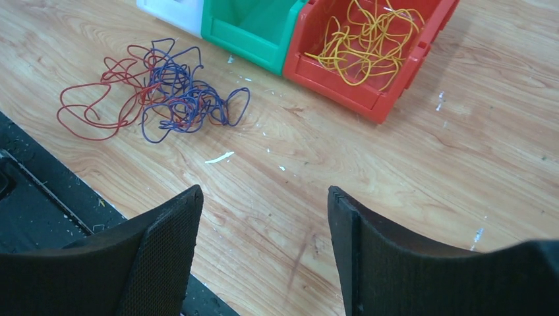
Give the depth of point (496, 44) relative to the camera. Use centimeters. 32.3
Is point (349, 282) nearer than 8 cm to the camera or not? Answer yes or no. no
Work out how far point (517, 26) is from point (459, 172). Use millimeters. 204
